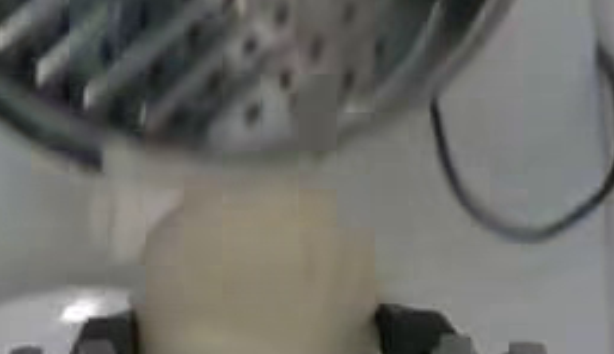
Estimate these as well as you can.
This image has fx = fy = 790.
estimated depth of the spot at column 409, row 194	21.7 inches
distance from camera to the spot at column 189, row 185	12.0 inches
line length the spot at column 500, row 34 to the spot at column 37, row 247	14.1 inches
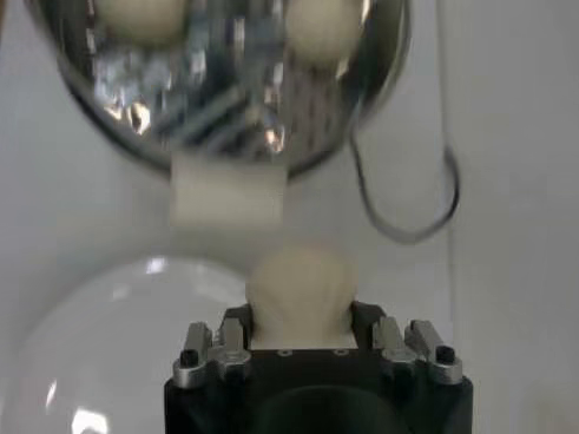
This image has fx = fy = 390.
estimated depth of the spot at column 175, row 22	13.1 inches
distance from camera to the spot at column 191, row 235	18.3 inches
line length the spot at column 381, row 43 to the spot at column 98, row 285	14.5 inches
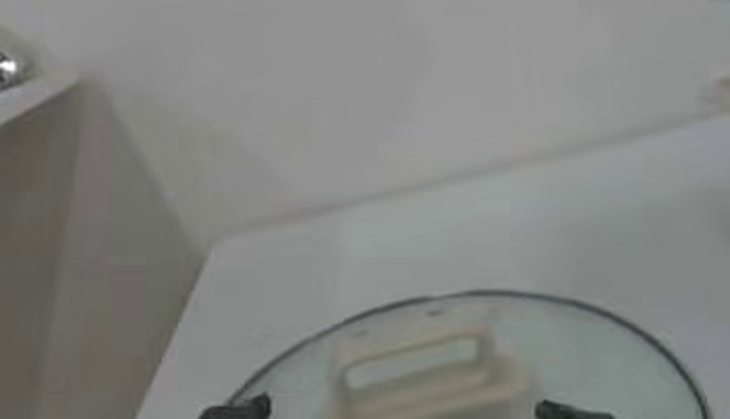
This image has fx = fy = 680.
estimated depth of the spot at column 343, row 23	25.4 inches
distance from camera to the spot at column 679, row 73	26.0 inches
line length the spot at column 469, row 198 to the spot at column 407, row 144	3.5 inches
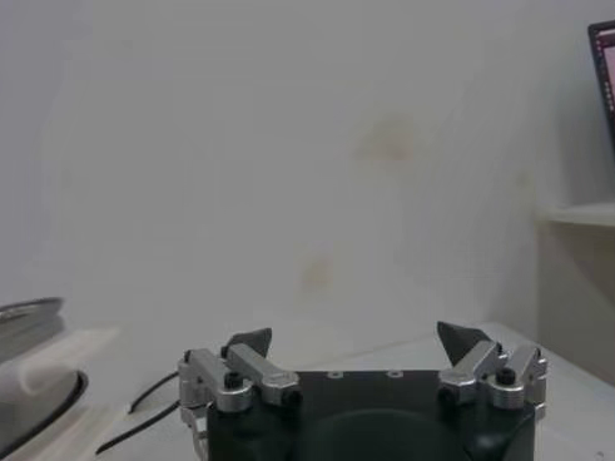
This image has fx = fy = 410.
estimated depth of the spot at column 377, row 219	25.8 inches
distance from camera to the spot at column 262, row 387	5.9 inches
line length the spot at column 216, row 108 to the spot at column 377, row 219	11.7 inches
